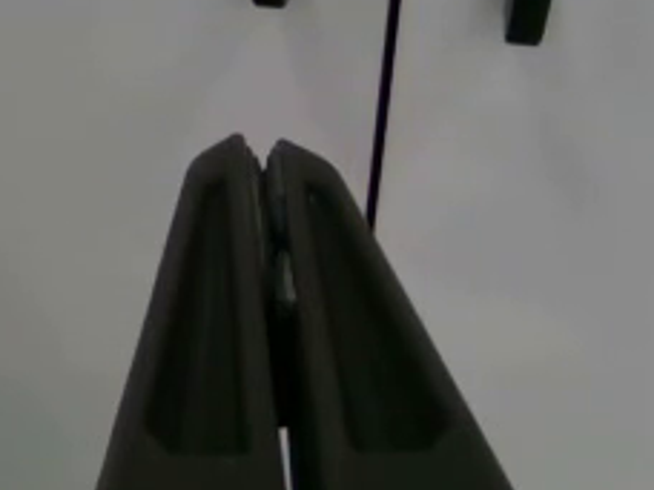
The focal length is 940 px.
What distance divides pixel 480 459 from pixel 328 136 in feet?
0.839

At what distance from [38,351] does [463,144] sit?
0.248 m

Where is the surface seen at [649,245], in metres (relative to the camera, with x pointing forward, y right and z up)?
(0.334, 0.108, 0.000)

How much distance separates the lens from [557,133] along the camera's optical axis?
12.21 inches

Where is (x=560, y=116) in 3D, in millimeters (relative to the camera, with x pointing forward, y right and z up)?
(306, 73, 41)

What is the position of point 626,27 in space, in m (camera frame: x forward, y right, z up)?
(0.282, 0.086, 0.064)

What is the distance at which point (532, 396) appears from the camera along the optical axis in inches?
15.63

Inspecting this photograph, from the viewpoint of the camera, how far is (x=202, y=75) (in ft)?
1.059

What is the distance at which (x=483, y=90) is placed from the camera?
304 mm

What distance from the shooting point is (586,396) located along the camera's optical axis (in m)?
0.391

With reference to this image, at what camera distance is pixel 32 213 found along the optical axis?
1.270 feet

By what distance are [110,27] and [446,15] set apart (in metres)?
0.115

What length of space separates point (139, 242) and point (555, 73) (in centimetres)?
18.3

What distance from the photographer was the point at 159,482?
7.5 centimetres

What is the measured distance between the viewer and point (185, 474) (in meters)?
0.076

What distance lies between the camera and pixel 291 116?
1.071 ft
